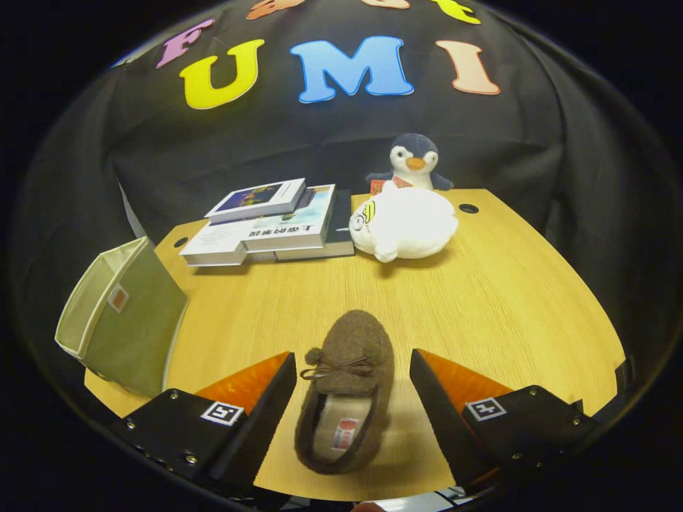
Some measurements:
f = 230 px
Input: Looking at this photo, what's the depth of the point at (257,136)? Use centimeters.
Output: The point at (257,136) appears at a camera distance of 62.8 cm.
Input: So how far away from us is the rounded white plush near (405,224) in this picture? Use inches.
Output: The camera sees the rounded white plush near (405,224) at a depth of 14.3 in.
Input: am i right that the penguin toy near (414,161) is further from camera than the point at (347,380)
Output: Yes.
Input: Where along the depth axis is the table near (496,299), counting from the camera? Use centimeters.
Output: The camera sees the table near (496,299) at a depth of 30.0 cm.
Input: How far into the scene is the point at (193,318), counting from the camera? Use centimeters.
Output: The distance between the lens and the point at (193,318) is 36.2 cm.
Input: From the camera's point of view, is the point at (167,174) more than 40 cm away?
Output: Yes.
